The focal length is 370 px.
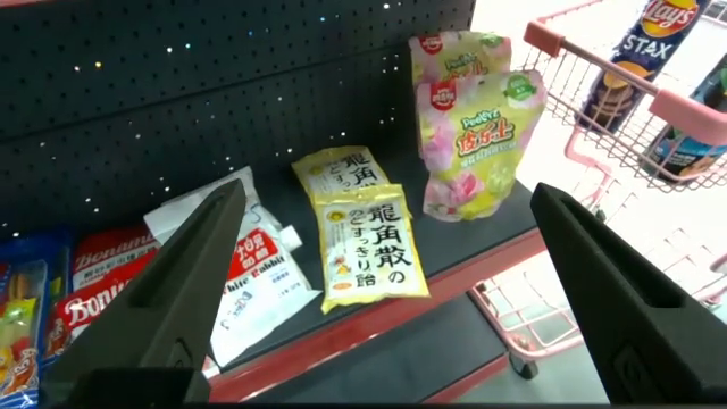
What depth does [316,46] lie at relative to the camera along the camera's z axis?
0.520 meters

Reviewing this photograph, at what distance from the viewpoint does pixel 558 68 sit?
51.7 cm

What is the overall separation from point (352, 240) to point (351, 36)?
0.970 ft

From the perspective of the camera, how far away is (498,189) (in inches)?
20.95

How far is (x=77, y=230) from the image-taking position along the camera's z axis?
0.522 metres

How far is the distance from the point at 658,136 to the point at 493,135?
0.197 metres

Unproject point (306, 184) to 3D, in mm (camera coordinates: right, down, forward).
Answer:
(-90, -45, 581)

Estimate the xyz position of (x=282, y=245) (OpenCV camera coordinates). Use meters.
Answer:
(-0.105, 0.042, 0.482)

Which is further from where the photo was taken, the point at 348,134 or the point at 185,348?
the point at 348,134

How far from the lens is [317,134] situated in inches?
24.14

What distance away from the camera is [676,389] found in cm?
6.9

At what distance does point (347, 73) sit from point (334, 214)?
0.728 feet

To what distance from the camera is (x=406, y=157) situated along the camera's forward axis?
2.093 feet

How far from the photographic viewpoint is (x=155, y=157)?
1.679ft

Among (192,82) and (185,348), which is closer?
(185,348)

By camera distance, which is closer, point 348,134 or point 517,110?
point 517,110

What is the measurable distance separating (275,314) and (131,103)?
31.7 centimetres
